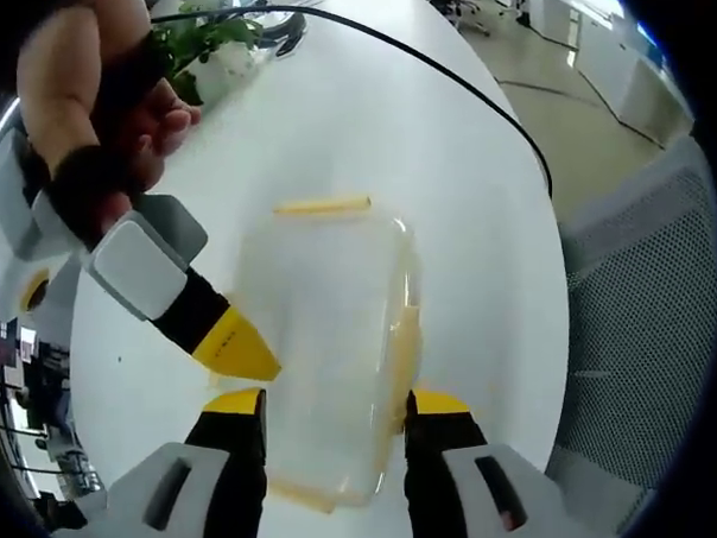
(1) How far does the white table at (365, 130) sit from point (242, 133)? Measure in centimetres. Answer in a sentence.
Solution: It's about 22.5 cm.
(2) Is the white table at (365, 130) less than 50 cm from the camera?
Solution: Yep.
(3) In three-dimensional space, how far apart are point (445, 122) and point (179, 371)? Measure in centimetres. Tell me briefly.
Solution: 43.7 cm
(4) Which is further into the scene, point (179, 371) or point (378, 303)? Answer in a sentence.
Solution: Point (179, 371) is further away.
(5) How far off is point (445, 122) from whoever took this picture? Measure in centimetres. Answer in a sentence.
Solution: It's about 23.8 cm away.
(6) What's the camera depth reading for point (242, 133)? Measure in centimetres. Answer in a sentence.
Solution: It's 34.6 cm away.
(7) How far back from point (391, 328) is point (292, 304) along the optical axis? Measure in centimetres. Answer in a sentence.
Solution: It's 2.9 cm farther away.
(8) what is distance of point (287, 329) to the camera
Measure in centimetres. Answer in a sentence.
Solution: It's 21.3 cm away.
